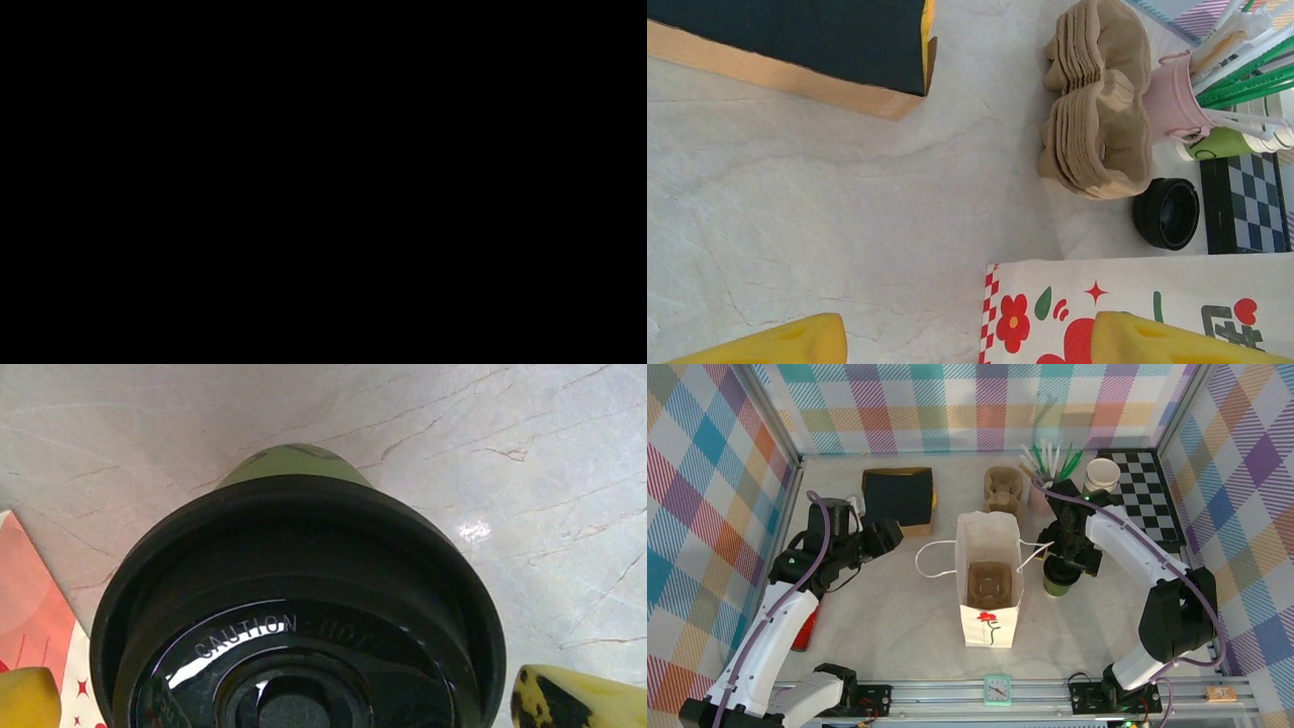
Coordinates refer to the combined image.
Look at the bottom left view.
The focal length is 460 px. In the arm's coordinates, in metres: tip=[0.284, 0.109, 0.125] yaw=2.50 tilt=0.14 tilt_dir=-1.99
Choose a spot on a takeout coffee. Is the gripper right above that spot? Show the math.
Takeout coffee: pixel (301, 632)
Where the gripper would land: (284, 690)
Offset right in the image ~ 0.003 m
Offset up in the image ~ 0.020 m
Image right, in the arm's axes = (cos(yaw), sin(yaw)) = (cos(2.50), sin(2.50)) = (-0.801, 0.598)
Image up, in the arm's axes = (-sin(yaw), cos(yaw)) = (-0.598, -0.801)
Move = offset right * image right + offset up * image up = 0.003 * (-0.801, 0.598) + 0.020 * (-0.598, -0.801) = (-0.014, -0.014) m
Target = tip + move = (0.284, 0.109) + (-0.014, -0.014) = (0.270, 0.095) m
Length of the move = sqrt((-0.014)**2 + (-0.014)**2) = 0.01980 m
Lined up (within 0.02 m)? 0.01980 < 0.02, so yes
